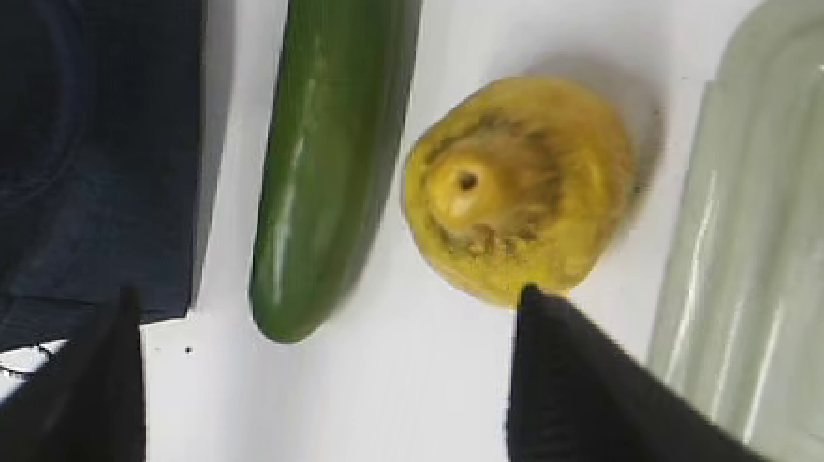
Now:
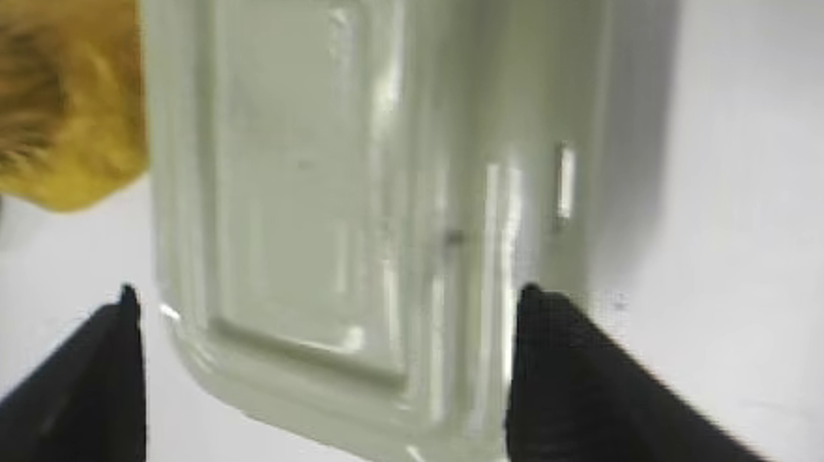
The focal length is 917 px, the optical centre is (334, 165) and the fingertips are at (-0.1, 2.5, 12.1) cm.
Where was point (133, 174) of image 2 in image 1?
[576, 281]
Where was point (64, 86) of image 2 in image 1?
[562, 187]
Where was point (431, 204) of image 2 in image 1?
out of view
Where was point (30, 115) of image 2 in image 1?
[538, 207]
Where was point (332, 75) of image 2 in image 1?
out of view
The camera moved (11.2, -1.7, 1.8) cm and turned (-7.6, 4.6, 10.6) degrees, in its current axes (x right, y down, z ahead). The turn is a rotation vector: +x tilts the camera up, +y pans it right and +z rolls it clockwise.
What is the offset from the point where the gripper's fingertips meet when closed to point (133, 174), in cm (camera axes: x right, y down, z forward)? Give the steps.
Match in image 1: (576, 281)
Lens distortion: small
With the camera's turn undone = (576, 281) rotated by (7.6, -4.6, -10.6) degrees = (504, 120)
Parallax in x = 504 - 133 = 371 px
Pixels from centre = 504 - 334 = 170 px
Depth = (focal length * move right - pixels from centre * move ahead) / parallax = (917 * 11.2 - 170 * 1.8) / 371 = (10270.4 - 306) / 371 = 9964.4 / 371 = 26.9 cm
Right of the camera = (x - centre x) * depth / focal length = (133 - 334) * 26.9 / 917 = -5.9 cm
Down from the camera = (y - centre y) * depth / focal length = (174 - 165) * 26.9 / 917 = 0.3 cm
From the fingertips = (right, down, depth) - fingertips = (-5.9, 0.3, 26.9) - (-0.1, 2.5, 12.1) = (-5.8, -2.2, 14.8) cm
Would the fingertips close on that exact spot? no
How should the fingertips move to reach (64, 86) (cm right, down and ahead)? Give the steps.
Match in image 1: (562, 187)
Lens distortion: small
With the camera's turn undone = (562, 187) rotated by (7.6, -4.6, -10.6) degrees = (476, 31)
Parallax in x = 476 - 64 = 412 px
Pixels from centre = 476 - 334 = 142 px
Depth = (focal length * move right - pixels from centre * move ahead) / parallax = (917 * 11.2 - 142 * 1.8) / 412 = (10270.4 - 255.6) / 412 = 10014.8 / 412 = 24.3 cm
Right of the camera = (x - centre x) * depth / focal length = (64 - 334) * 24.3 / 917 = -7.2 cm
Down from the camera = (y - centre y) * depth / focal length = (86 - 165) * 24.3 / 917 = -2.1 cm
From the fingertips = (right, down, depth) - fingertips = (-7.2, -2.1, 24.3) - (-0.1, 2.5, 12.1) = (-7.1, -4.6, 12.2) cm
Would the fingertips close on that exact spot? no
